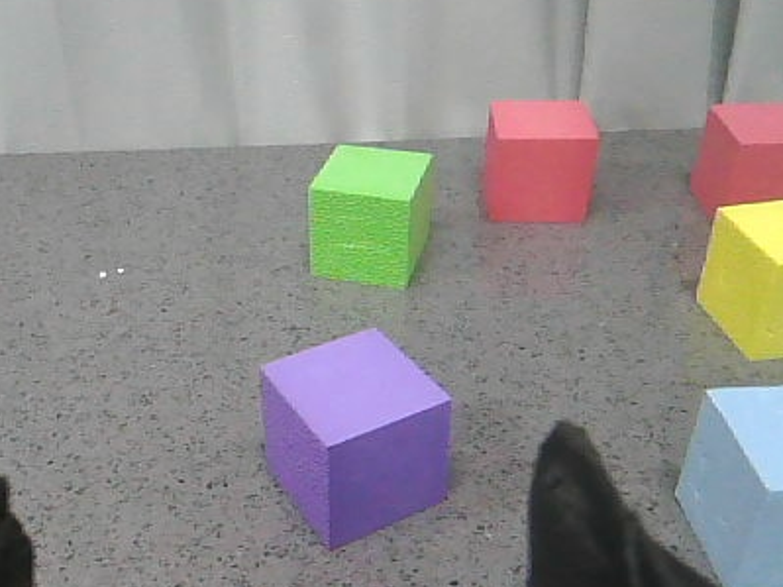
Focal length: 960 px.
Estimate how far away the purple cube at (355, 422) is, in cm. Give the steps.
Physical span: about 8.2 cm
Opposite edges: (322, 345), (397, 520)
Span in the image = sqrt((397 - 322)^2 + (520 - 345)^2) = 190 px
Distance from the camera = focal length * physical span / span in the image = 960 * 8.2 / 190 = 41.4 cm
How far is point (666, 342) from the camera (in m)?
0.518
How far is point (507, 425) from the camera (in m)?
0.468
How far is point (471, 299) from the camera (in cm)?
56.0
